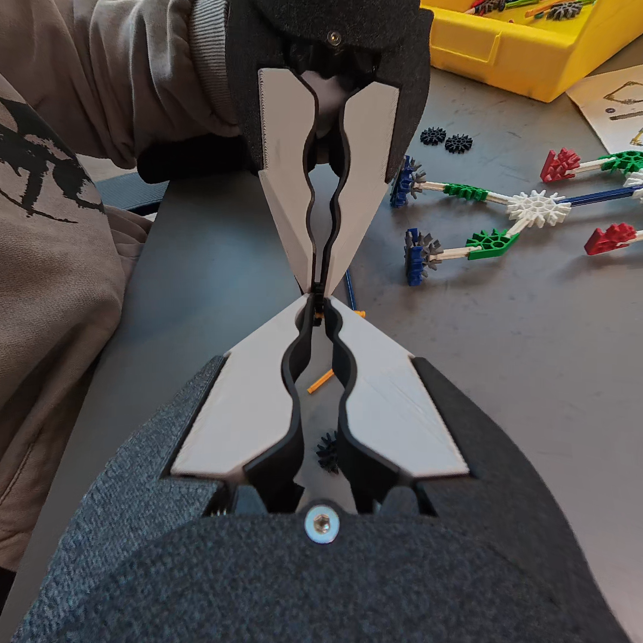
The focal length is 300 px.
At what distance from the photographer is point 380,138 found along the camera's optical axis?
0.473 ft

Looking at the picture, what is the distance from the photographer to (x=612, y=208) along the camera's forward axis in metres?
0.219

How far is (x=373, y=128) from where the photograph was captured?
143mm

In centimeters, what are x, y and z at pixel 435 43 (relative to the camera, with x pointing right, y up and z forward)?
(11.5, 28.1, 31.6)

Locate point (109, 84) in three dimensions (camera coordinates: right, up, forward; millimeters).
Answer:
(-176, 195, 257)

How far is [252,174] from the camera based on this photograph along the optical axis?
1.044ft

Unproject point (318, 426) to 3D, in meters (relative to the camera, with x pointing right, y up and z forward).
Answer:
(-0.002, -0.065, 0.181)

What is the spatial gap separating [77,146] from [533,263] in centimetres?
40.3

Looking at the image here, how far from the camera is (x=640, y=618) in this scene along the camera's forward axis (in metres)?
0.119

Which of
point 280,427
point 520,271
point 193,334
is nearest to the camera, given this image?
point 280,427

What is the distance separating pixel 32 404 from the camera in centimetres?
21.0

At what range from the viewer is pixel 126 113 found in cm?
27.4

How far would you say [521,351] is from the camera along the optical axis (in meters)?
0.181

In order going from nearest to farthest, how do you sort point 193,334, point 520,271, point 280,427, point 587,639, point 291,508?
point 587,639, point 280,427, point 291,508, point 520,271, point 193,334

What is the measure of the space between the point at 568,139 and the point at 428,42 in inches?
7.96

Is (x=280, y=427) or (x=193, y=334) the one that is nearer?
(x=280, y=427)

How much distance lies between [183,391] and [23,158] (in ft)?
0.891

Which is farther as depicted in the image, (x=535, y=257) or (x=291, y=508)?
(x=535, y=257)

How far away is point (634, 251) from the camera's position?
199mm

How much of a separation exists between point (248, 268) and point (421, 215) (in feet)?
0.489

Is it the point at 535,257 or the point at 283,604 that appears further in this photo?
the point at 535,257

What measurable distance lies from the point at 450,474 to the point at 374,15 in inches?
6.91

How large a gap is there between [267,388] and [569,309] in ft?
0.658
